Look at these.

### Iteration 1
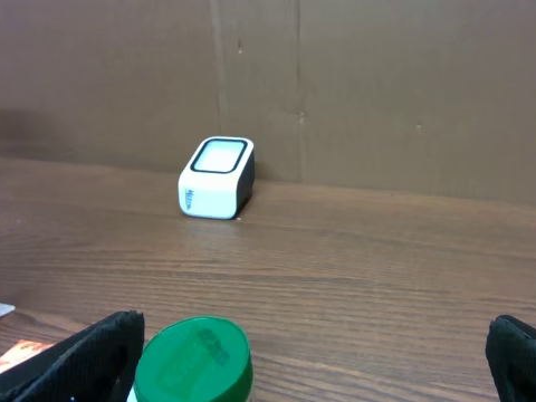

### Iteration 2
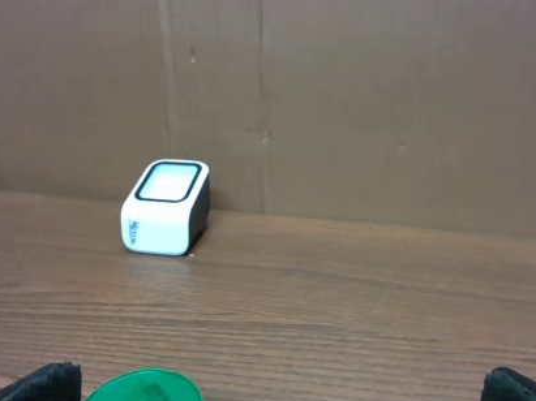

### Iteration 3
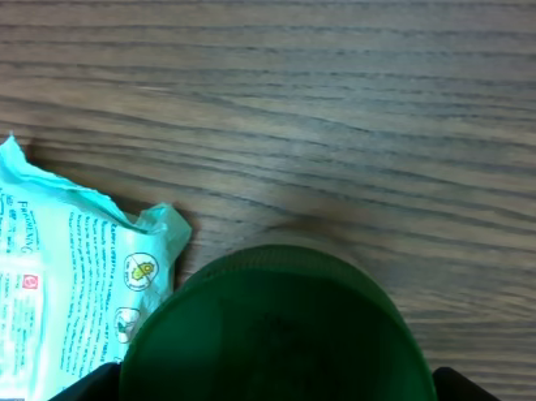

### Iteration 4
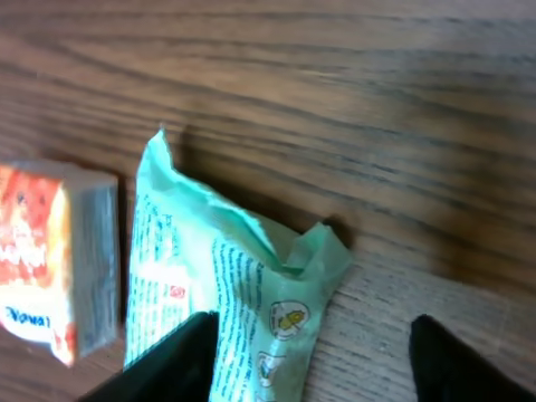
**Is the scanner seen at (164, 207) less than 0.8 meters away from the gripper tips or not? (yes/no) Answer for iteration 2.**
yes

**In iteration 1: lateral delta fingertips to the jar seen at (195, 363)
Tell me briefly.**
0.070 meters to the left or so.

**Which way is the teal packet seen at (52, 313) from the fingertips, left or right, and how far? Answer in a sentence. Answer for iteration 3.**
My estimate is 0.081 meters to the left.

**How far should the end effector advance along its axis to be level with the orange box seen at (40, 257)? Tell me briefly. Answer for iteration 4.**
About 0.040 meters along the axis.

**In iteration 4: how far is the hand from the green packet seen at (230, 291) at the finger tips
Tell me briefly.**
Approximately 0.026 meters.

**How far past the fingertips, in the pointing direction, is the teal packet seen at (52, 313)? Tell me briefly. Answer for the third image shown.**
Around 0.051 meters forward.

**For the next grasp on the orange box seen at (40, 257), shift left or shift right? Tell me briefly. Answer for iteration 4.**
From what I can see, left.

